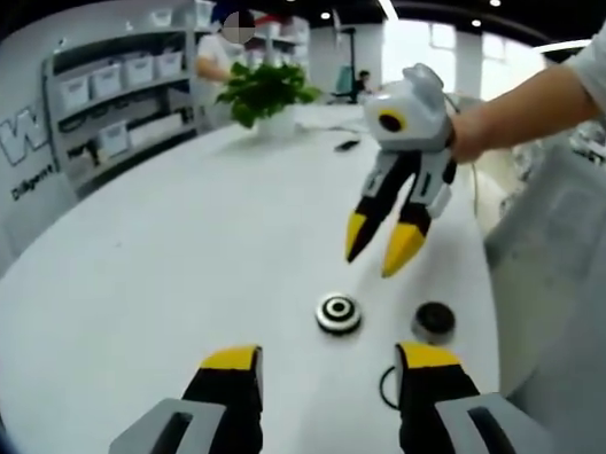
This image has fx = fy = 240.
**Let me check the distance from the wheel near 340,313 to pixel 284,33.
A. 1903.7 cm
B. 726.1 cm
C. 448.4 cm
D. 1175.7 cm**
C

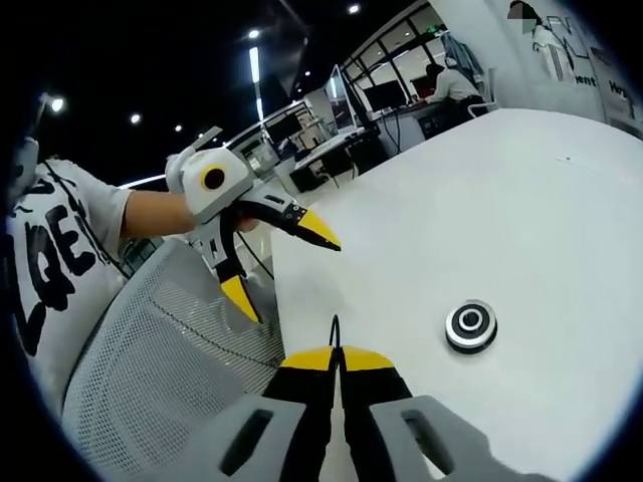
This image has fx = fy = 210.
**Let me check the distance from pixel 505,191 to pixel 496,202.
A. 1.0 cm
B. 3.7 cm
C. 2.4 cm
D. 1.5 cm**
B

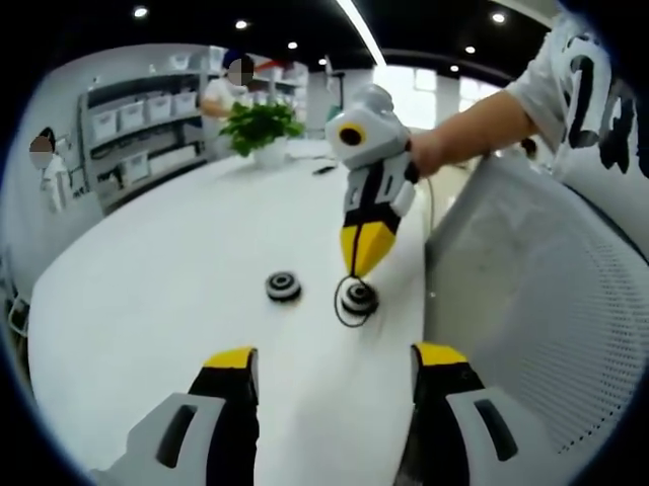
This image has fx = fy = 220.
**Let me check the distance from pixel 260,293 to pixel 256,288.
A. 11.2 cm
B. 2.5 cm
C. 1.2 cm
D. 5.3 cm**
C

